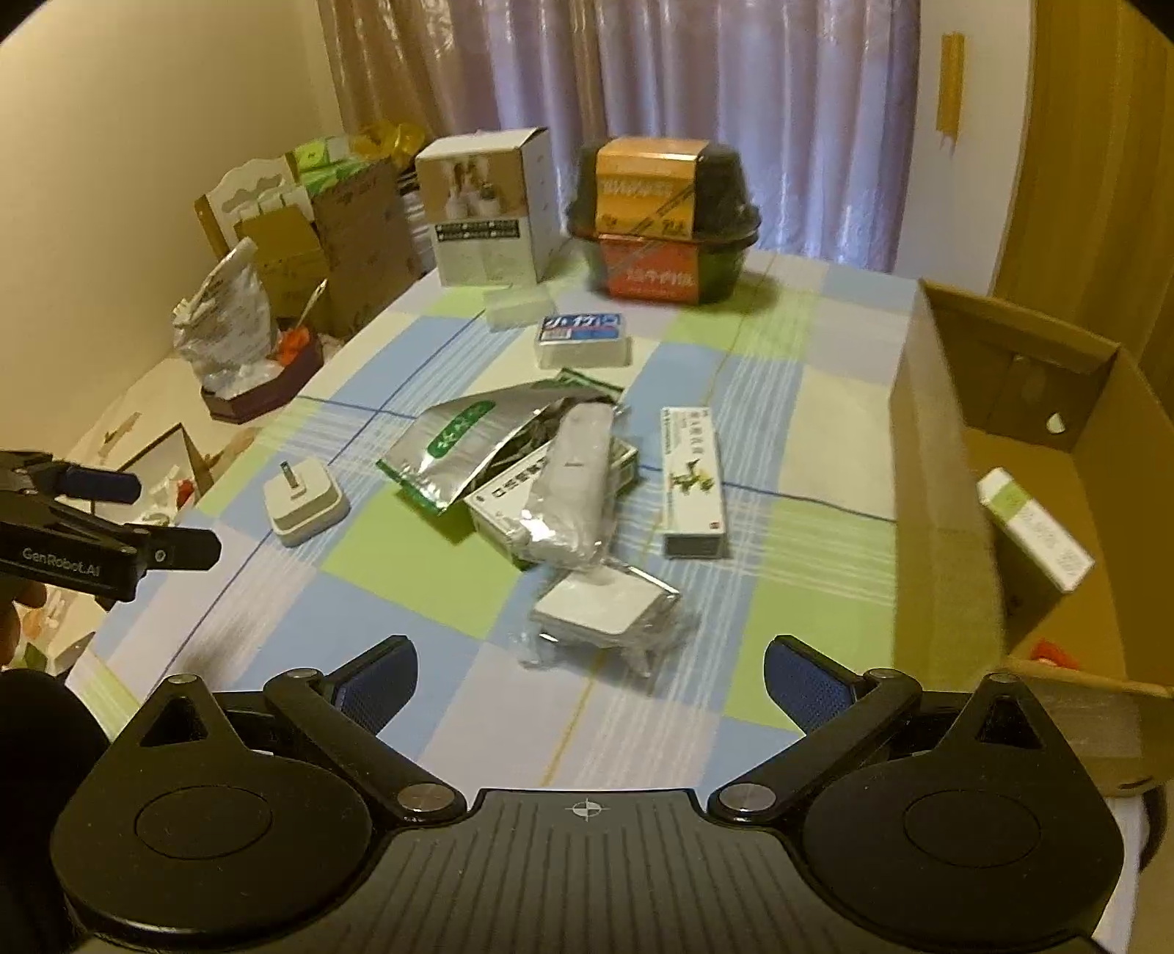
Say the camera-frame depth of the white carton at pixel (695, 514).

about 342 millimetres

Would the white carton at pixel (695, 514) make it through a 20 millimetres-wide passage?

nope

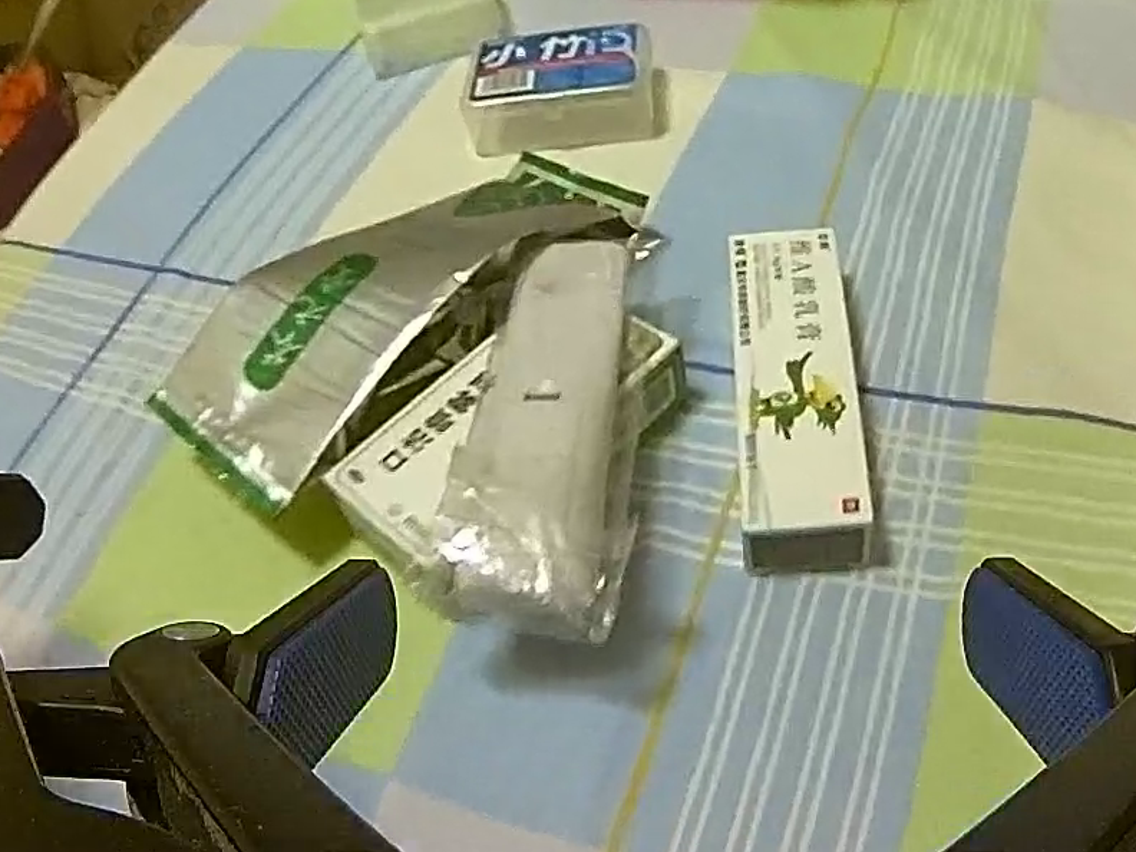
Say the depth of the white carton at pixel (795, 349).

about 347 millimetres

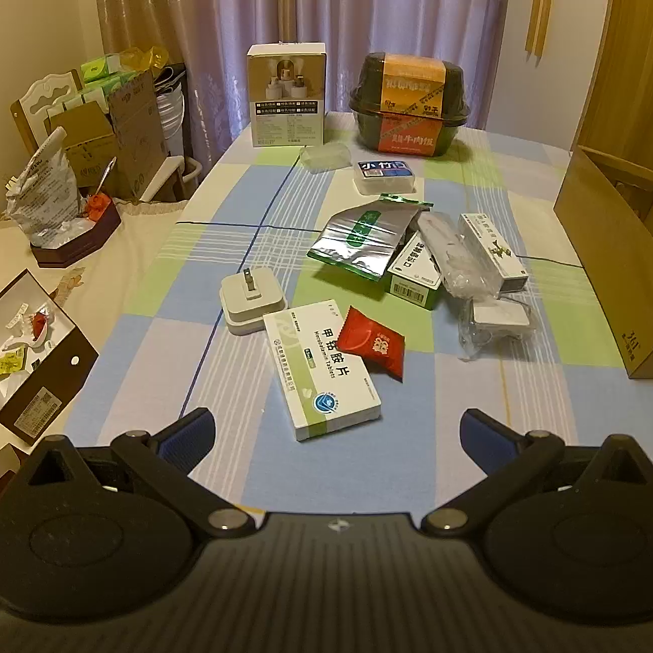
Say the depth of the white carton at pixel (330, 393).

about 292 millimetres

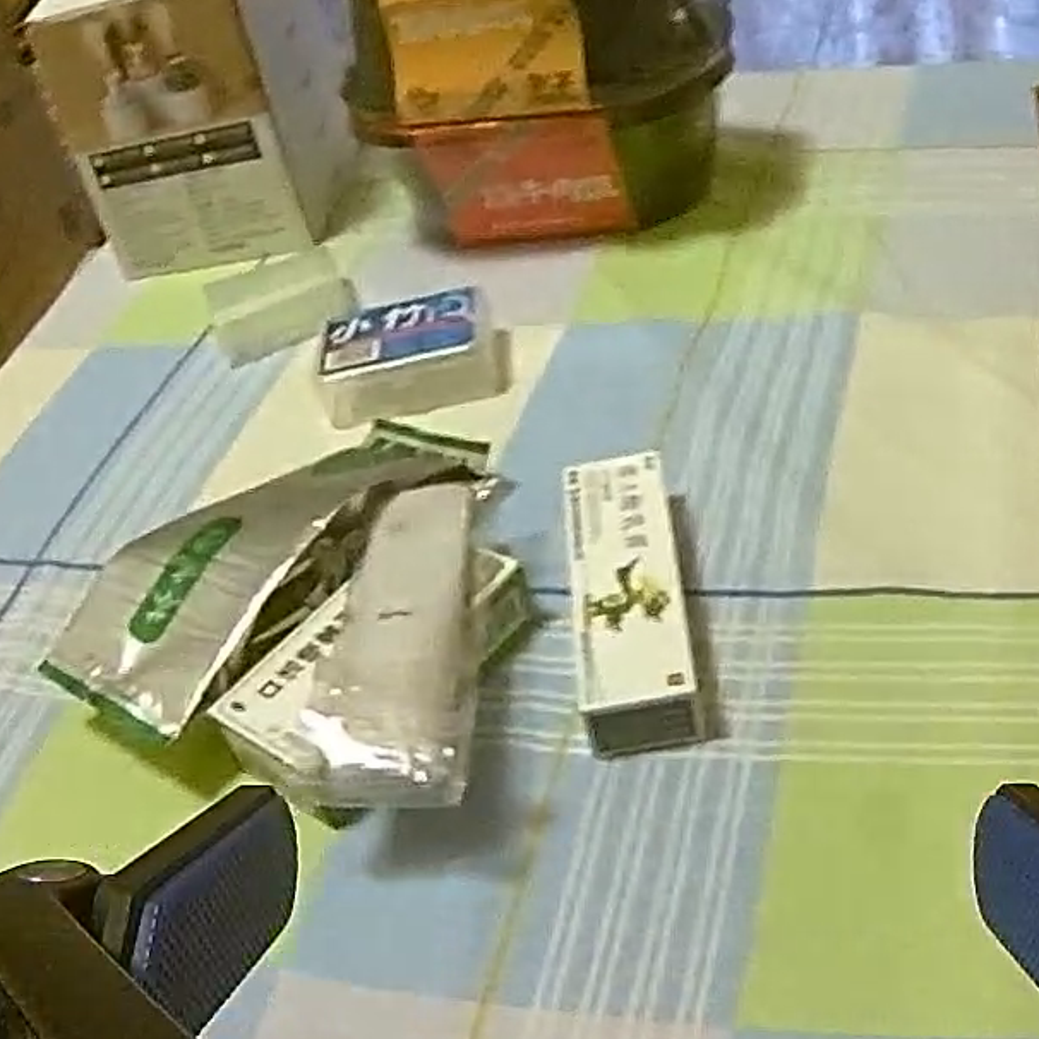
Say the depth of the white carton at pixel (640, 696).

about 408 millimetres

